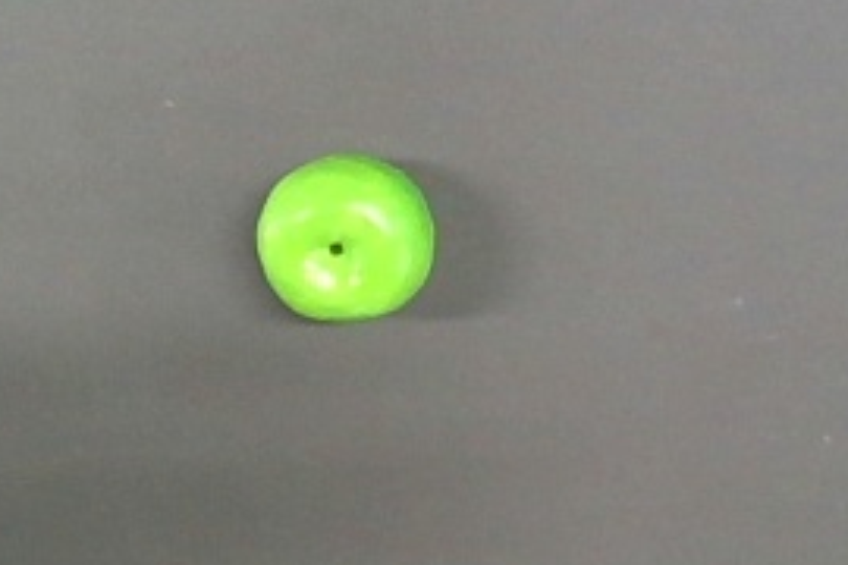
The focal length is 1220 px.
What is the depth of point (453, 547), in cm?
63.7
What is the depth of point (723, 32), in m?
0.571
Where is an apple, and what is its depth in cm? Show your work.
Pixel: (350, 230)
Endpoints: (259, 236), (431, 236)
Span in pixels = 431 - 259 = 172 px
True span ~ 7.6 cm
Depth = focal length * true span / span in pixels = 1220 * 7.6 / 172 = 53.9 cm
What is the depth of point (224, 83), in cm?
57.6
